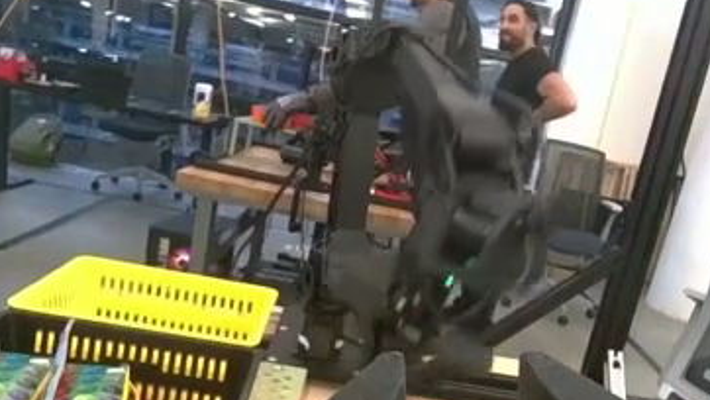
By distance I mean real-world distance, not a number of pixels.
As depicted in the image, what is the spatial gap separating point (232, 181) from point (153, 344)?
1.739 m

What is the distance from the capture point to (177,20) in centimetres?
431.6

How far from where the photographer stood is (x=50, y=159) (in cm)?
438.2

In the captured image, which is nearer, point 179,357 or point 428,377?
point 179,357

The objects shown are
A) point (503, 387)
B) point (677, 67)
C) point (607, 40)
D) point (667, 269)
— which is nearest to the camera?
point (677, 67)

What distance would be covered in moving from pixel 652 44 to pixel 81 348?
14.062ft

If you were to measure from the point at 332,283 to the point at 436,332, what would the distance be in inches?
4.85

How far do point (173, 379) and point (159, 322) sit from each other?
0.111 metres

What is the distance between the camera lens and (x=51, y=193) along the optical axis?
452.5cm

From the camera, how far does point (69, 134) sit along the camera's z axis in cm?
438.5

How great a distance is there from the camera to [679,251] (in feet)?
11.878

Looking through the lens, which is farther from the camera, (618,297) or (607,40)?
(607,40)

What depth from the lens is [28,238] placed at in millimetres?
3655

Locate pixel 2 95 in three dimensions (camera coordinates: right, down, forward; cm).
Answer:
(-215.4, -63.2, 418.2)

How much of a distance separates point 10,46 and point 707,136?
13.620 feet

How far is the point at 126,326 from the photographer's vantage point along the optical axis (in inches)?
15.61

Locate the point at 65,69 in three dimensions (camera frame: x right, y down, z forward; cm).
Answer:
(-170.4, -76.1, 402.1)

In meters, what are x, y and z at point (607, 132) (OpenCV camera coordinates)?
(1.666, -0.445, 4.122)

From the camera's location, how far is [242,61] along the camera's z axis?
4376 mm

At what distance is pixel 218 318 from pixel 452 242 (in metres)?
0.193

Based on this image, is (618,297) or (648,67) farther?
(648,67)

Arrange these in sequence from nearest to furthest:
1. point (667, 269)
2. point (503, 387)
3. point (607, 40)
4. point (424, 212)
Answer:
point (424, 212) < point (503, 387) < point (667, 269) < point (607, 40)

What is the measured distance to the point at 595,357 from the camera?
78.9 cm
